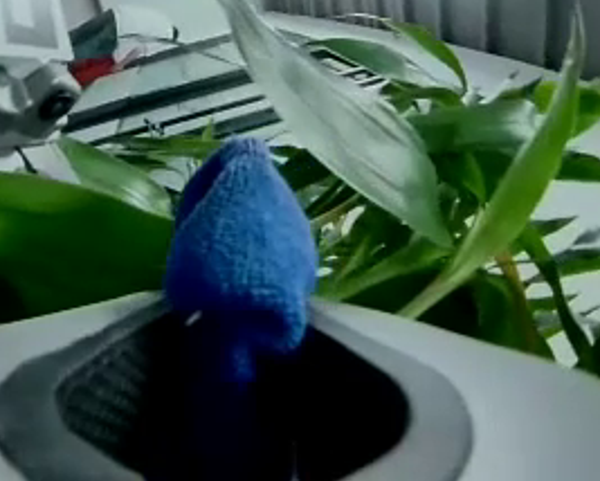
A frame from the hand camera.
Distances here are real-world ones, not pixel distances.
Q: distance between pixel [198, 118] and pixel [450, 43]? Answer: Roughly 209.6 cm
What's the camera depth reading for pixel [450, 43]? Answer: Roughly 236.2 cm
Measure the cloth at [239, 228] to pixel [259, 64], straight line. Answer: Roughly 6.3 cm
